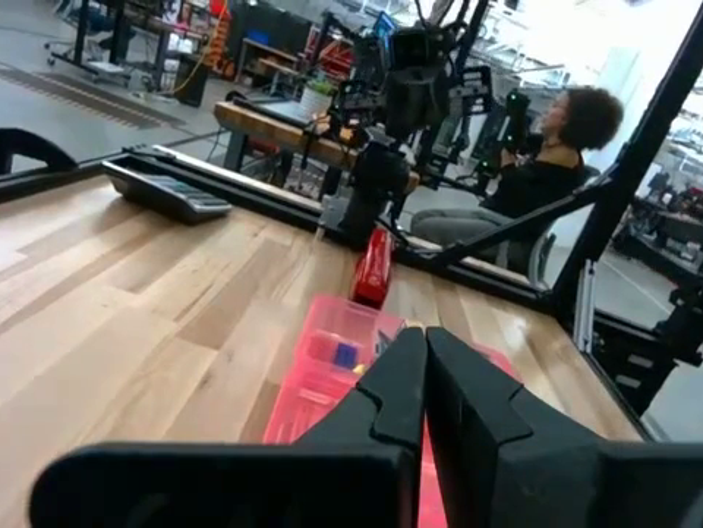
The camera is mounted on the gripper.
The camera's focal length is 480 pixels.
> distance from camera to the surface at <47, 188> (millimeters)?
592 mm
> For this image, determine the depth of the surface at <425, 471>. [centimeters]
35.8 cm
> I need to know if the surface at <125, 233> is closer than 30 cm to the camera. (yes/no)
no
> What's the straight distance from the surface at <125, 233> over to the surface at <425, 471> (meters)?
0.419 m
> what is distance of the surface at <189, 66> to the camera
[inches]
197.5 in
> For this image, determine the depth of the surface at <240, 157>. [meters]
1.922 m
